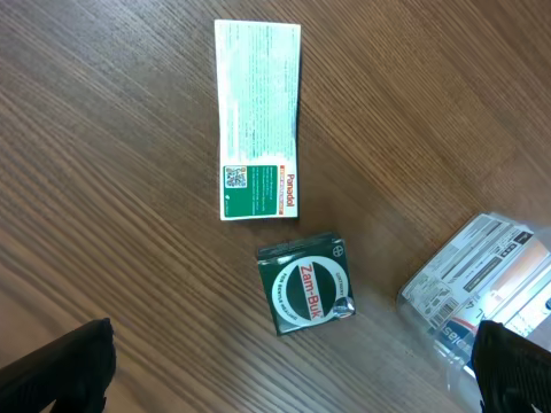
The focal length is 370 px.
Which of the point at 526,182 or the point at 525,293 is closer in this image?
the point at 525,293

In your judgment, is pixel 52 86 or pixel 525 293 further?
pixel 525 293

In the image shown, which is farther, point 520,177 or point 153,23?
point 520,177

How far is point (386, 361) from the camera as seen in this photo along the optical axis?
31.6 centimetres

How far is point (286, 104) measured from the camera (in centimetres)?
23.0

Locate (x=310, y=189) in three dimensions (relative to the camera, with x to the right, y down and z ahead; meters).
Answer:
(0.026, -0.012, 0.274)

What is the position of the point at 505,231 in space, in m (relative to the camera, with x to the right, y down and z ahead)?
(0.168, 0.018, 0.260)

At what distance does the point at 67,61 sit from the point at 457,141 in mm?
276

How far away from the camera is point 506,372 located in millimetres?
77

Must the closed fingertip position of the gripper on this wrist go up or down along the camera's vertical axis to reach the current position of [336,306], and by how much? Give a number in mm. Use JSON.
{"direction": "down", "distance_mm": 39}

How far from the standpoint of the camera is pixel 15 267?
26.2 centimetres

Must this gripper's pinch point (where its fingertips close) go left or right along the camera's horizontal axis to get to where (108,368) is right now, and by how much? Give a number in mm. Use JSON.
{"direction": "left", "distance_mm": 47}

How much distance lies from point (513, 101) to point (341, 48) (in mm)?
144

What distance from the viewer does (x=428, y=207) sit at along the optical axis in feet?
0.94

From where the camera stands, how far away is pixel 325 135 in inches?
10.46

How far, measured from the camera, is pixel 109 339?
96 mm

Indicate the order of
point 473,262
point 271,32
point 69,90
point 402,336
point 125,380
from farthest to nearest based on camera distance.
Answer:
point 402,336 > point 125,380 > point 473,262 > point 69,90 > point 271,32

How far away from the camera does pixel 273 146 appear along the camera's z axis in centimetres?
23.4

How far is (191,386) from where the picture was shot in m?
0.30

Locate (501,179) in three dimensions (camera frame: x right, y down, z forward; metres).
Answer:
(0.183, -0.022, 0.291)

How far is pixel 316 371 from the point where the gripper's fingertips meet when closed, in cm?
24.0

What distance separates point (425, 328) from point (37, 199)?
0.925 feet

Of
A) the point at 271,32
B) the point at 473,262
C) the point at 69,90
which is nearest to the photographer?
the point at 271,32

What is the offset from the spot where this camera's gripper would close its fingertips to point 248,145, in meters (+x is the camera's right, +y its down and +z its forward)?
(-0.021, -0.072, 0.137)

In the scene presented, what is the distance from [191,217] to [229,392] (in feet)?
0.49

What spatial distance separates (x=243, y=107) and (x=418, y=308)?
190mm

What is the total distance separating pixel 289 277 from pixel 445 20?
21.4cm
